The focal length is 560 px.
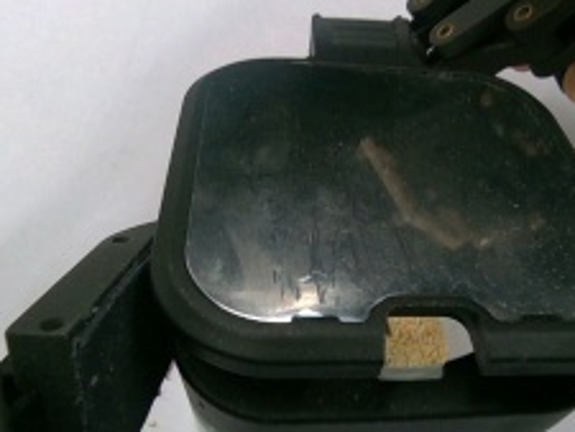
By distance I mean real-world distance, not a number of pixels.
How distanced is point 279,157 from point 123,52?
0.192 metres

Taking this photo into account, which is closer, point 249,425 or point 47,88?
point 249,425

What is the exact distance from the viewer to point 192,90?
10.2 centimetres

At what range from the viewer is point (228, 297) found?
0.242 ft

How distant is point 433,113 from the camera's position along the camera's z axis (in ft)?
0.325

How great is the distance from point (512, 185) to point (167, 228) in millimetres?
55

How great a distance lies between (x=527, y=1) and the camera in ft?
0.464

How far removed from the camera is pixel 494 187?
3.46 inches

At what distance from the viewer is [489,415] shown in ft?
0.250

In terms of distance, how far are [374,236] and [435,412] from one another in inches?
1.05

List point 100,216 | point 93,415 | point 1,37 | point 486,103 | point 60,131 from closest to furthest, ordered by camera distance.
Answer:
1. point 93,415
2. point 486,103
3. point 100,216
4. point 60,131
5. point 1,37

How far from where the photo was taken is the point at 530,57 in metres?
0.148

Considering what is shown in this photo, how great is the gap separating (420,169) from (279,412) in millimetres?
44

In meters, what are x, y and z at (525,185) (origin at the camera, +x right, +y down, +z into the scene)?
(0.039, -0.005, 0.089)

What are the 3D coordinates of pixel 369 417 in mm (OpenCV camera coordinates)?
(11, 28, 75)

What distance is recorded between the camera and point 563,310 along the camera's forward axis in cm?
7.4

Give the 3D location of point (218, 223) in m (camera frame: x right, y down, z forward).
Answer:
(-0.010, 0.001, 0.082)

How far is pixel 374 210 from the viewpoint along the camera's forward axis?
3.30 inches

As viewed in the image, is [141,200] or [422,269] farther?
[141,200]

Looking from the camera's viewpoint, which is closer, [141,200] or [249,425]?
[249,425]

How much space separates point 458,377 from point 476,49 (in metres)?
0.109

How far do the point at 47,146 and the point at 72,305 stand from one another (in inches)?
6.47

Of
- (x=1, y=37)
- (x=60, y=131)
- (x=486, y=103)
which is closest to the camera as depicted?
(x=486, y=103)
